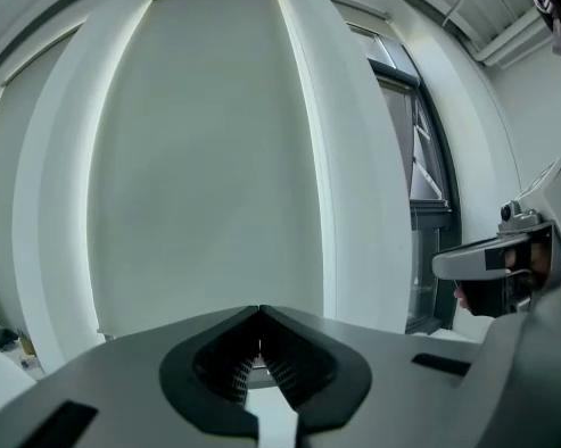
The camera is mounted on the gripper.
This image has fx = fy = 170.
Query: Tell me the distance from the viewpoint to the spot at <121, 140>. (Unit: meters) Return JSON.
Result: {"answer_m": 0.413}
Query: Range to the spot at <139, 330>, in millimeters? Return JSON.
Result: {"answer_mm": 407}
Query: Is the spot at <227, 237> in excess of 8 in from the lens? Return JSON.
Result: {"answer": true}
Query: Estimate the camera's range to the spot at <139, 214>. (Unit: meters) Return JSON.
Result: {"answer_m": 0.425}
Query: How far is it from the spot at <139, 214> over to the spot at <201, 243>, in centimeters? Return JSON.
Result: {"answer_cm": 22.6}
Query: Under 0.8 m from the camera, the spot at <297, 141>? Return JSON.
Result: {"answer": true}
